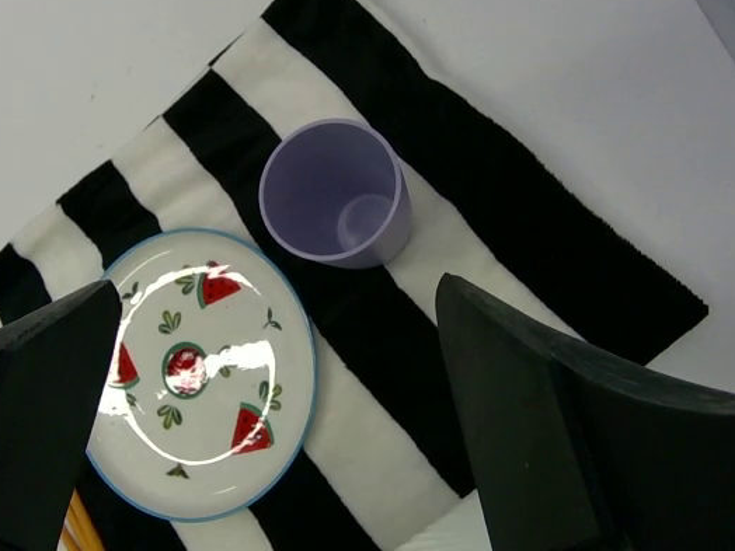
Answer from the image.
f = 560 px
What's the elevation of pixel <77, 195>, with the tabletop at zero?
0.018 metres.
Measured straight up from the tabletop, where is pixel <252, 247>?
0.015 metres.
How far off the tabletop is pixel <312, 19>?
0.017 metres.
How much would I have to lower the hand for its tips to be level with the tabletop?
0.235 metres.
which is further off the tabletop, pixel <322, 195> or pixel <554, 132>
Pixel <322, 195>.
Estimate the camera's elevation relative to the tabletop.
0.373 metres.
